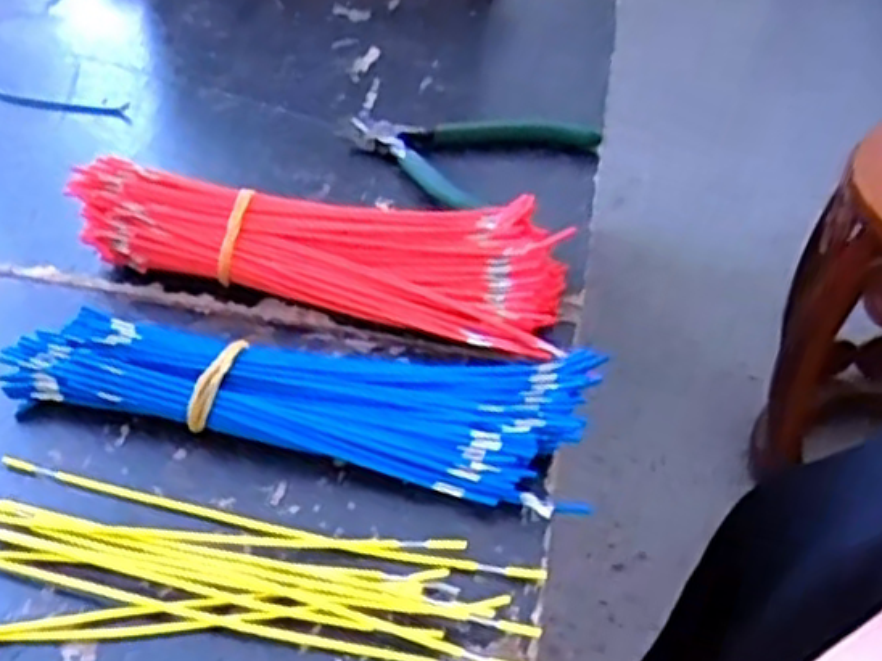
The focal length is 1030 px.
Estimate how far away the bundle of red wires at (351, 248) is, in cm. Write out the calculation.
Endpoints: (71, 197), (567, 270)
Real size ~ 25.7 cm
Apparent size = sqrt((567 - 71)**2 + (270 - 197)**2) = 501 px
Distance = focal length * real size / apparent size = 1030 * 25.7 / 501 = 52.8 cm
